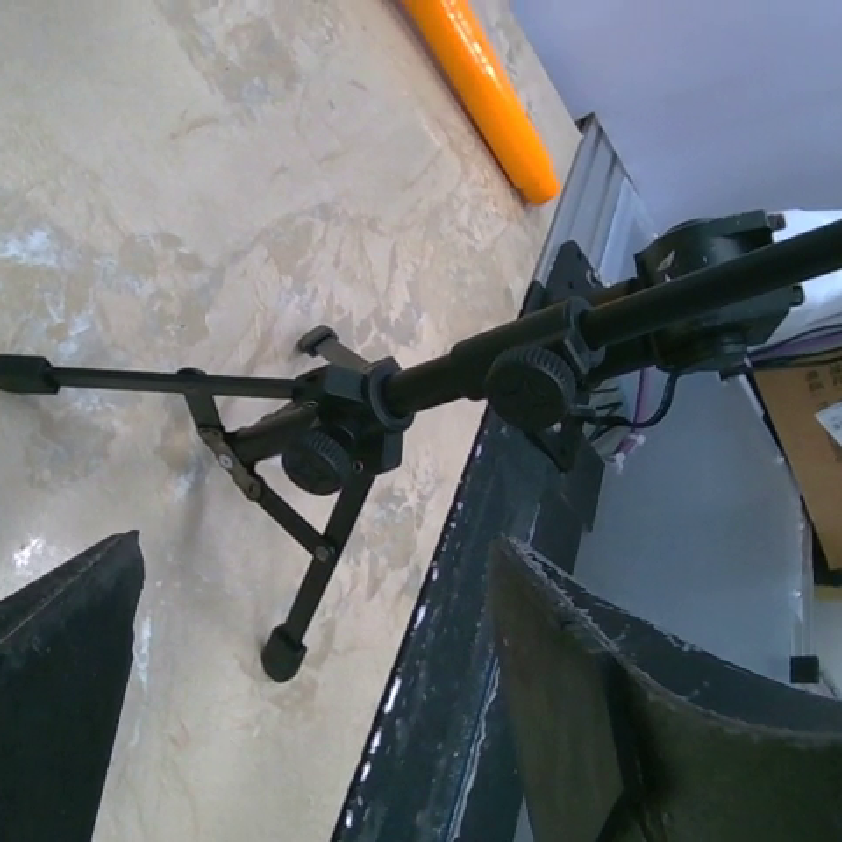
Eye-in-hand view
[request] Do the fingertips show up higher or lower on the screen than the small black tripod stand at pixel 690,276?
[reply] lower
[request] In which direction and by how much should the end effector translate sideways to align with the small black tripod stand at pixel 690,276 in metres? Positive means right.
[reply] +0.089
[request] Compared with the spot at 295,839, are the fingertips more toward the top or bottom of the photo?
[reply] top
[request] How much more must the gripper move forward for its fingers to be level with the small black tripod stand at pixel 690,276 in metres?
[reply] 0.066
